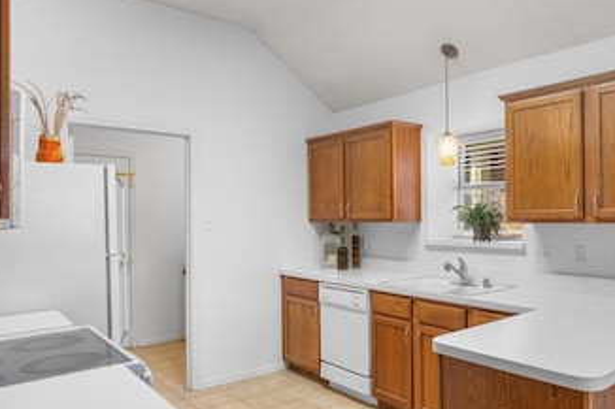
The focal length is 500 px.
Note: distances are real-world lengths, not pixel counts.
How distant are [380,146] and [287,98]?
1.21 meters

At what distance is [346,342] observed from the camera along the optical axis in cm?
383

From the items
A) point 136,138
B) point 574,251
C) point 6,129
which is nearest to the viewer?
point 6,129

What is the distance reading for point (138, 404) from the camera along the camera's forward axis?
148 cm

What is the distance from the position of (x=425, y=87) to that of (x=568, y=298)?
6.81 feet

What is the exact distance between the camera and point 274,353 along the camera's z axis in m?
4.68

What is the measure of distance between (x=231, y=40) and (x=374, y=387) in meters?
3.08

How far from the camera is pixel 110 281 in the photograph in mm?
3244

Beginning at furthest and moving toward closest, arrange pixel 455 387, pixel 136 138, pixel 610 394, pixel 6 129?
pixel 136 138
pixel 455 387
pixel 610 394
pixel 6 129

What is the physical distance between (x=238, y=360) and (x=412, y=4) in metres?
3.20

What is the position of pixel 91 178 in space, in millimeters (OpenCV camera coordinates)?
(-1203, -150, 3248)

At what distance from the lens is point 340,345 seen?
153 inches

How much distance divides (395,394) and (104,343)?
6.38ft

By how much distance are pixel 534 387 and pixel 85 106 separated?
11.6 ft

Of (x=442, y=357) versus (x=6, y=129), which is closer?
(x=6, y=129)

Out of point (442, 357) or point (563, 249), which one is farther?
point (563, 249)

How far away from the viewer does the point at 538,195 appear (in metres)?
2.73

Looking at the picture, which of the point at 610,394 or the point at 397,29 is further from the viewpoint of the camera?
the point at 397,29

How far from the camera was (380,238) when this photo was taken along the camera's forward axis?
4.55 m

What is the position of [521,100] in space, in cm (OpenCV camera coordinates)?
(128, -62, 280)

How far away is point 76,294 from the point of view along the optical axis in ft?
10.3

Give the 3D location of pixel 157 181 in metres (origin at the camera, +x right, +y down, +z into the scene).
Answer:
(-1.61, -0.25, 6.17)

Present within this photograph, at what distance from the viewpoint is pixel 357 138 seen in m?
4.28
